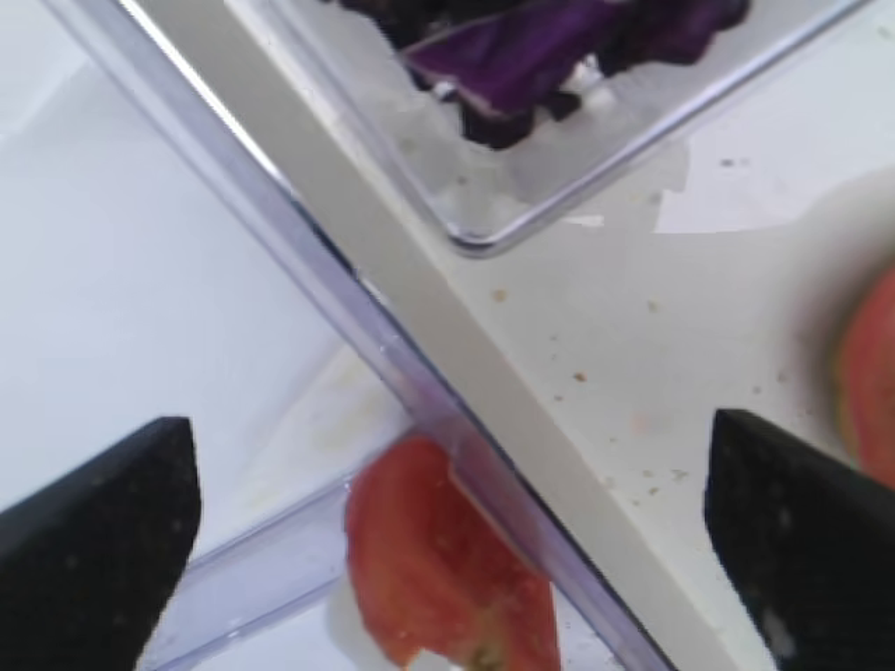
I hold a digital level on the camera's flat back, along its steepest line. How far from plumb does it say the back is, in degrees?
about 63°
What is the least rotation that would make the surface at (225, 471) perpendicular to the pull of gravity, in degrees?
about 0°
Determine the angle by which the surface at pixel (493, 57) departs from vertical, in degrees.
about 73°
